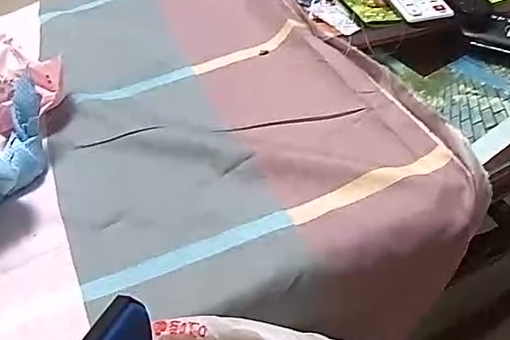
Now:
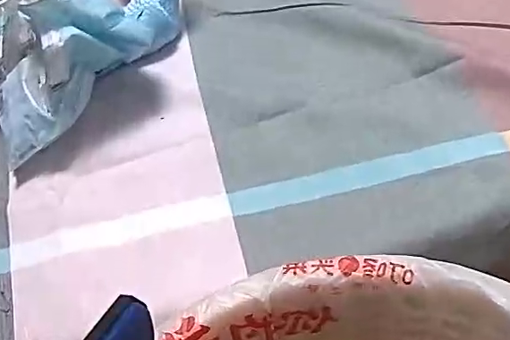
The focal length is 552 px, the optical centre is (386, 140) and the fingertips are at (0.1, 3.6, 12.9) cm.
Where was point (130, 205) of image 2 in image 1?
[14, 302]
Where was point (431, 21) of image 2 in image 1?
[237, 128]
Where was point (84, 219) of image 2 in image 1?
out of view
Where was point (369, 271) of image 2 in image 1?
[174, 330]
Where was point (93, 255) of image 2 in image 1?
out of view
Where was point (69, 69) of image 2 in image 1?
out of view
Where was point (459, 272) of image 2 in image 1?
[243, 324]
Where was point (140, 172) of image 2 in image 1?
[20, 277]
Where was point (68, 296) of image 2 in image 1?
out of view
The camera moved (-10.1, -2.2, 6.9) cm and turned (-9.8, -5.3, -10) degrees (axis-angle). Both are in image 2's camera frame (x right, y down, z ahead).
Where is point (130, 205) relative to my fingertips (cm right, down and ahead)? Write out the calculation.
In image 1: (14, 302)
Lens distortion: too large to triangulate
Depth by eye ≈ 27.0 cm
Right of the camera ≈ -13.6 cm
Down from the camera ≈ 3.4 cm
Offset = (right, down, depth) - fingertips = (-13.6, 3.4, 27.0) - (0.1, 3.6, 12.9) = (-13.7, -0.2, 14.1) cm
Between the fingers? no
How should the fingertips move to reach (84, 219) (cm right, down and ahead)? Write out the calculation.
In image 1: out of view, so can't triangulate
Depth by eye ≈ 26.3 cm
Right of the camera ≈ -16.2 cm
Down from the camera ≈ 4.2 cm
Offset = (right, down, depth) - fingertips = (-16.2, 4.2, 26.3) - (0.1, 3.6, 12.9) = (-16.3, 0.6, 13.4) cm
Between the fingers? no
